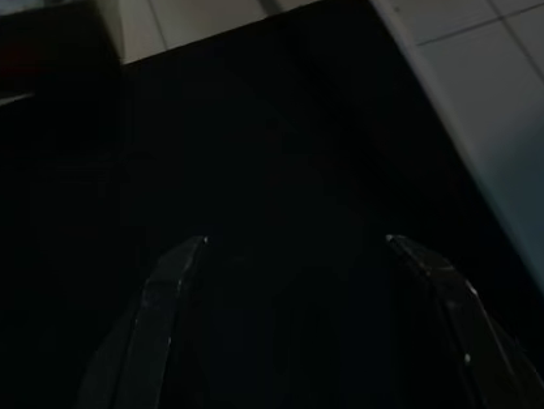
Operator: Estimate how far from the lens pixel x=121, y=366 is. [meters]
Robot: 0.073 m
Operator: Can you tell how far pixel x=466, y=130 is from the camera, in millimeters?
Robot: 848 mm
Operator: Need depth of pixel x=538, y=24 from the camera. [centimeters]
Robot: 93.0 cm
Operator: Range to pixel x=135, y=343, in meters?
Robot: 0.077 m
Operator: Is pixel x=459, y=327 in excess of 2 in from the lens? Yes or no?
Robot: yes
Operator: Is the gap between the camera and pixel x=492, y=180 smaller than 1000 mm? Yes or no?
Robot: yes
